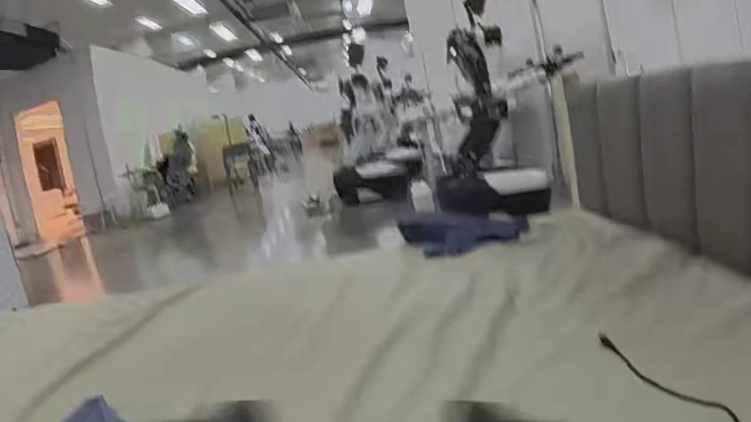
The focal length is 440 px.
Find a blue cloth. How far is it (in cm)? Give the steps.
Pixel: (438, 231)
Edges: (402, 234), (520, 234)
Size in the image = 520 - 402 = 118 px
True size: about 30.8 cm
Distance from the camera = focal length * true size / size in the image = 440 * 30.8 / 118 = 114.8 cm
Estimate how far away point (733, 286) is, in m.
0.548
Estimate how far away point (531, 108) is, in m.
3.832
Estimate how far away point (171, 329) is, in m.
0.853
